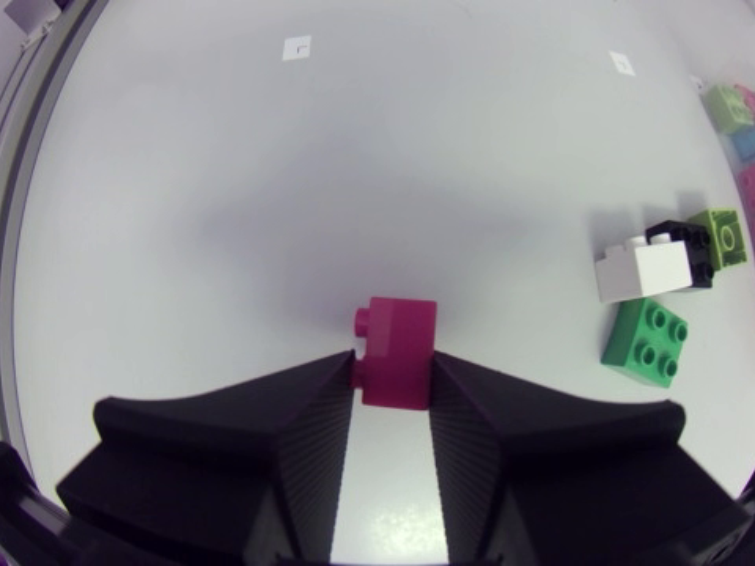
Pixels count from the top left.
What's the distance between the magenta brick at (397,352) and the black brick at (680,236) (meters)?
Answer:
~0.138 meters
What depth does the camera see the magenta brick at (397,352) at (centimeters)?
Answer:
~10.2 centimeters
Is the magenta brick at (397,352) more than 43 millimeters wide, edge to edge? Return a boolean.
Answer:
false
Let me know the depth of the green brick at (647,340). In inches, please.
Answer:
~4.7 inches
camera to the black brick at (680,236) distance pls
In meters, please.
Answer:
~0.126 meters
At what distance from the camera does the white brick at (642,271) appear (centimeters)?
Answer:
~11.2 centimeters
